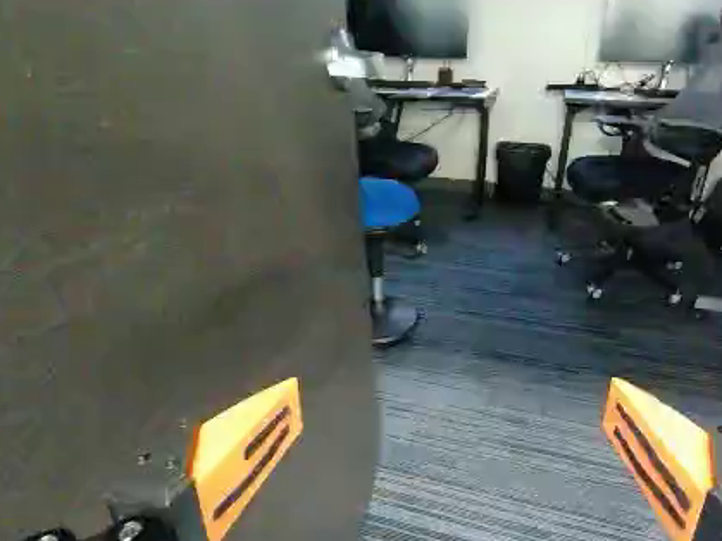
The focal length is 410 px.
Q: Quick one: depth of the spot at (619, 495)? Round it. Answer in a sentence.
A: In this image, the depth of the spot at (619, 495) is roughly 3 ft.
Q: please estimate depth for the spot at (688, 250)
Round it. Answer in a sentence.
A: The spot at (688, 250) lies at roughly 7 ft from the camera.
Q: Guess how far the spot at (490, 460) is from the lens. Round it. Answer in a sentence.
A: The distance from the camera to the spot at (490, 460) is 4 ft.
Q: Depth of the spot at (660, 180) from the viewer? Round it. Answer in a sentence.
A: The distance from the camera to the spot at (660, 180) is 5 ft.
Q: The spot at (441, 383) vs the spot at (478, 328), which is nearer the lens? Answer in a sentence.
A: Comparing how far the spot at (441, 383) and the spot at (478, 328) are from the camera, the nearer is the spot at (441, 383).
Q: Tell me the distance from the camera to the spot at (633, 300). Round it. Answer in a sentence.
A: In this image, the depth of the spot at (633, 300) is roughly 5 ft.
